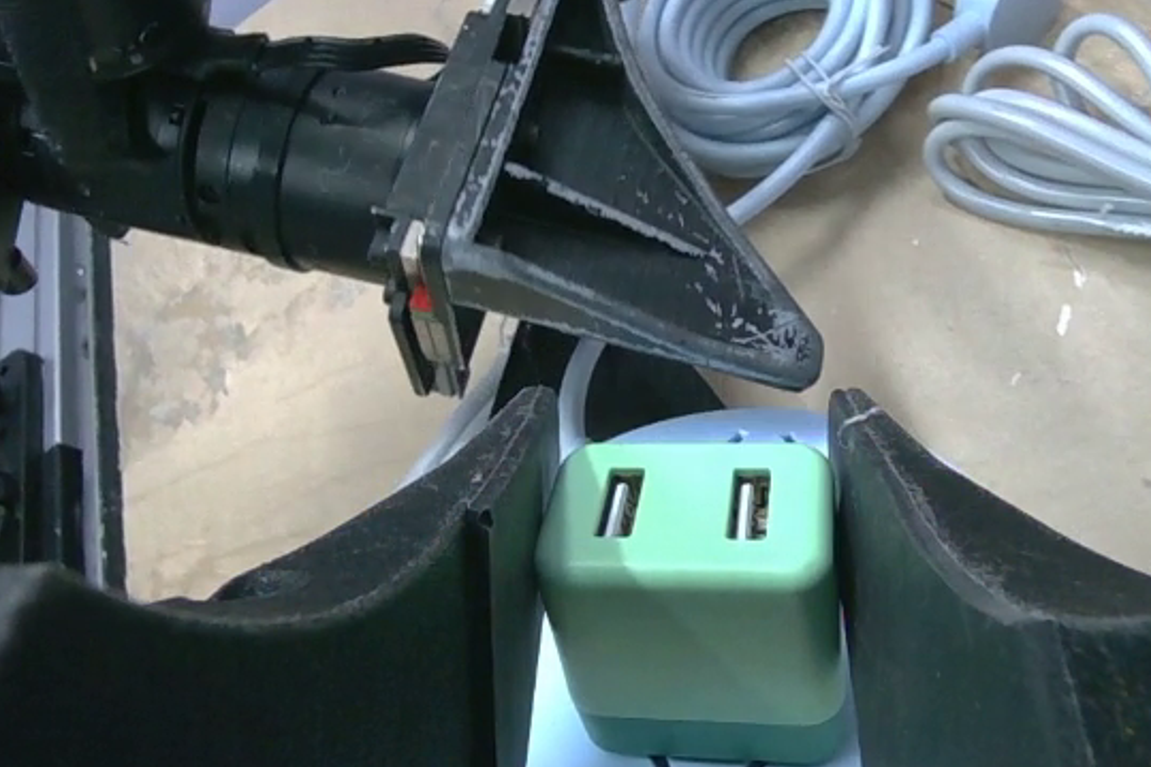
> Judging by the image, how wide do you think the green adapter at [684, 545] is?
1.4 inches
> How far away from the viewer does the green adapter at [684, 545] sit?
4.4 inches
